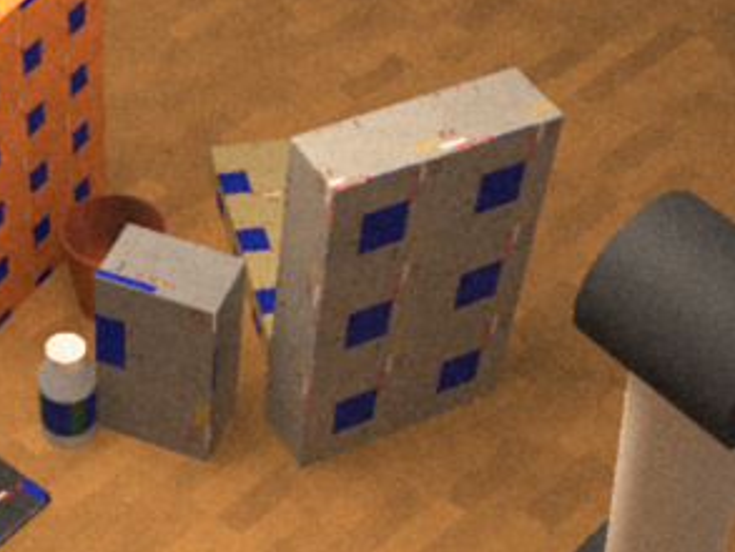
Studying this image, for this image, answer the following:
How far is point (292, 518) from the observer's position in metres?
1.240

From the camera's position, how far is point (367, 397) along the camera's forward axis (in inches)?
49.48

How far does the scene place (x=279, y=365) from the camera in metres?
1.245

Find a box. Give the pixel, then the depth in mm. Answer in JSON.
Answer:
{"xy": [405, 262], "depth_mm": 1166}

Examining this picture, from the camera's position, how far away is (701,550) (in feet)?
3.061

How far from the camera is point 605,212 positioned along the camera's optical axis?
1.530 meters

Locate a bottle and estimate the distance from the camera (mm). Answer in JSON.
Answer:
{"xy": [66, 392], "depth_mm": 1217}

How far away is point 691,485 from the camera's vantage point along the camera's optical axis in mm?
871

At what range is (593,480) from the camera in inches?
51.17

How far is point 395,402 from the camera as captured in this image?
4.208ft

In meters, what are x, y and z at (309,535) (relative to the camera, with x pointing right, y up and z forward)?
(-0.043, -0.196, 1.230)

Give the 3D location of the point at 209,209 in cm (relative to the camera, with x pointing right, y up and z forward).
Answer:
(-14.3, 6.0, 147.8)
